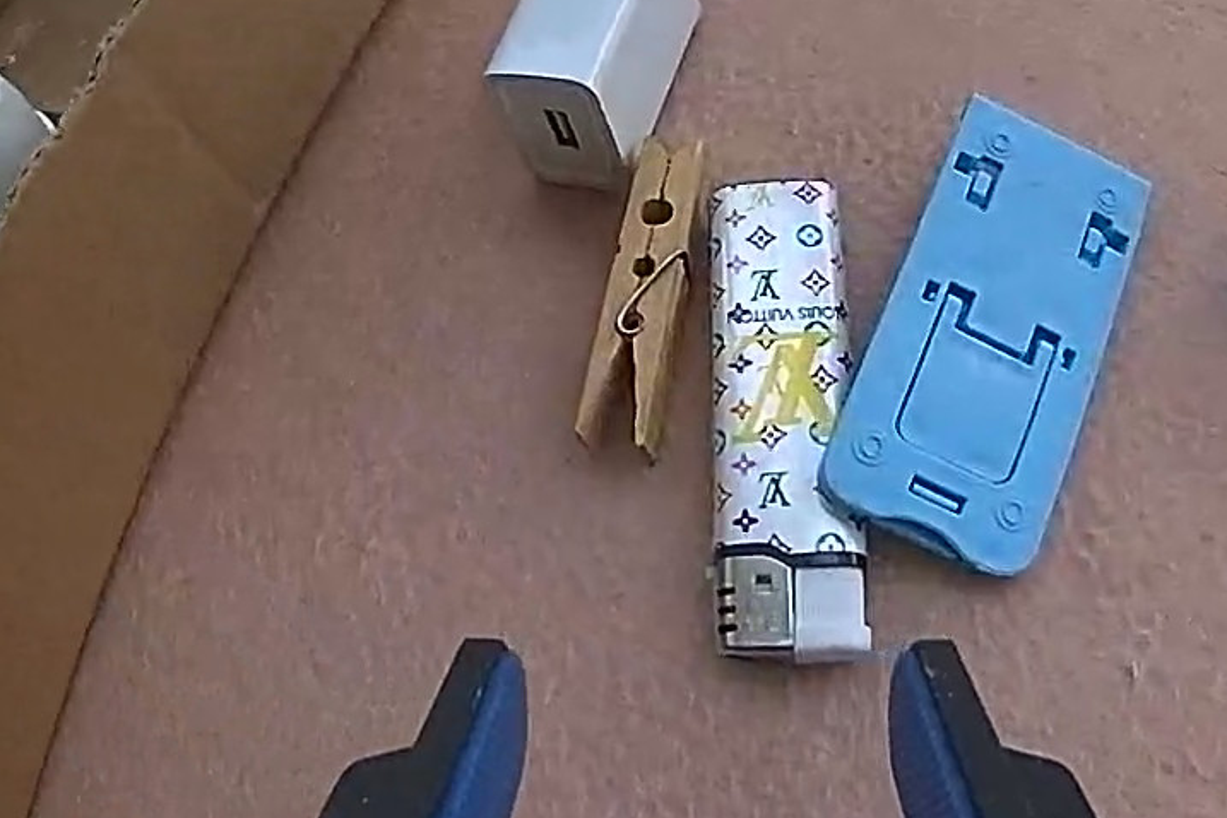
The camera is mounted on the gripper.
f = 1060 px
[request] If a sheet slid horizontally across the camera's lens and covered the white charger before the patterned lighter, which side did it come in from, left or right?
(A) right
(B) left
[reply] (B) left
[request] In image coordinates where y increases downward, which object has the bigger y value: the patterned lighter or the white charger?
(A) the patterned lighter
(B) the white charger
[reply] (A) the patterned lighter
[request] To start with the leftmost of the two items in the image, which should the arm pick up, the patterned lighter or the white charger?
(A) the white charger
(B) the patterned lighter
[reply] (A) the white charger
